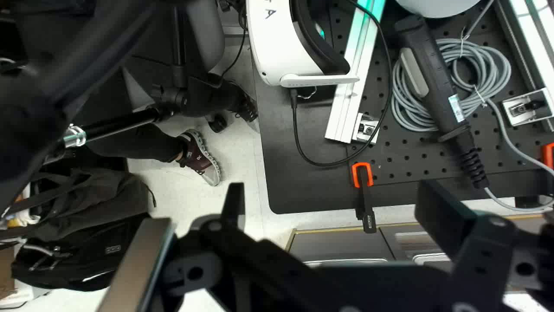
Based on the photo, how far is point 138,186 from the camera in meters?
1.396

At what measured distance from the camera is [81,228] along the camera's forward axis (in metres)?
1.184

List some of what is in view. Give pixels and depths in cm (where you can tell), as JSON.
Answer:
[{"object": "black table", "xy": [303, 186], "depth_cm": 56.8}, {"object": "white headset", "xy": [277, 48]}]

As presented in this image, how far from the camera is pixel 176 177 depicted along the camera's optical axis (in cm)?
141.0

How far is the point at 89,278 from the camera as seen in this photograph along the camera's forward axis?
4.035 feet

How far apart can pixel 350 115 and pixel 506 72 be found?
0.784 ft

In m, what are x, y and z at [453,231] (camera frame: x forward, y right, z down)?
(0.129, 0.072, 0.030)

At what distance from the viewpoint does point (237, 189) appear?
0.147 m

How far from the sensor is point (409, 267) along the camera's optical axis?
9.5 cm

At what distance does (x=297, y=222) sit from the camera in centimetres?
130.5

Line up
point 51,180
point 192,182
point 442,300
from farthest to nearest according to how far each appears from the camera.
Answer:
point 192,182 > point 51,180 > point 442,300

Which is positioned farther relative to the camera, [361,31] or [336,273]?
[361,31]

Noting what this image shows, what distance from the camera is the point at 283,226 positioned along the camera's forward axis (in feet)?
4.324

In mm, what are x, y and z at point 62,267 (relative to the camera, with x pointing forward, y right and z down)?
(1188, -803, 414)

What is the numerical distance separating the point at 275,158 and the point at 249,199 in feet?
2.633

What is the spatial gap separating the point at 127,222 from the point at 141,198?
117 mm

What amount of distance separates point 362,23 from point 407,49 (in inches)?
3.44

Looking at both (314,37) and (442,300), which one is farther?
(314,37)
